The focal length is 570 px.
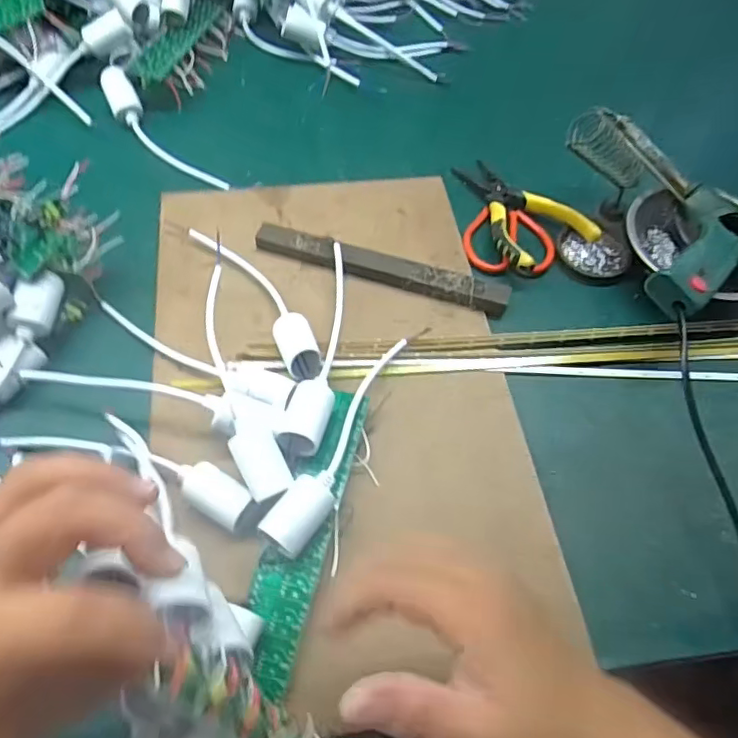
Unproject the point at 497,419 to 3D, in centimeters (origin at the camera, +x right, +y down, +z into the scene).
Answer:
(9.3, 3.7, 41.1)

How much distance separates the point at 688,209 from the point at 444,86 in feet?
0.97

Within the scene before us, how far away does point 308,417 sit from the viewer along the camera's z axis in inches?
14.67

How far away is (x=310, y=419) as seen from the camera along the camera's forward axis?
37.2 centimetres

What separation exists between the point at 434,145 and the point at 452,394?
29.6 cm

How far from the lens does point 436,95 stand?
609mm

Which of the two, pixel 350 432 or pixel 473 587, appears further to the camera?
pixel 350 432

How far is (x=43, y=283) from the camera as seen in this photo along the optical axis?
1.356 ft

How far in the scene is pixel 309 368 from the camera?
403 mm

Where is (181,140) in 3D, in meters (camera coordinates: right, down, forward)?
(-0.182, -0.221, 0.550)

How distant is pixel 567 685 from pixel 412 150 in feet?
1.62

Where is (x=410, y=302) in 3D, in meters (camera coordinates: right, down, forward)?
(0.034, -0.055, 0.469)

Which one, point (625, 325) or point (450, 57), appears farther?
point (450, 57)

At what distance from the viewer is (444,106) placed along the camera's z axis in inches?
23.88

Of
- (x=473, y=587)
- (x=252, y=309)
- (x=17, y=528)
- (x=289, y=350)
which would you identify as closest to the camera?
(x=17, y=528)

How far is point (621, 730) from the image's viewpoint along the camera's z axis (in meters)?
0.22

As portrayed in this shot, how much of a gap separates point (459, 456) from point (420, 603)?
0.625 feet

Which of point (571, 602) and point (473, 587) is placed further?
point (571, 602)

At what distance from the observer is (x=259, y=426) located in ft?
1.19

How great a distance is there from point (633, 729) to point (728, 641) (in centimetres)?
17.9

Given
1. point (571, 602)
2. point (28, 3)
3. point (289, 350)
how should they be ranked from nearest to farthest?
point (571, 602), point (289, 350), point (28, 3)

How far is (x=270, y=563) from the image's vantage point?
0.34 m

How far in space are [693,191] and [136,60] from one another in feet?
1.73
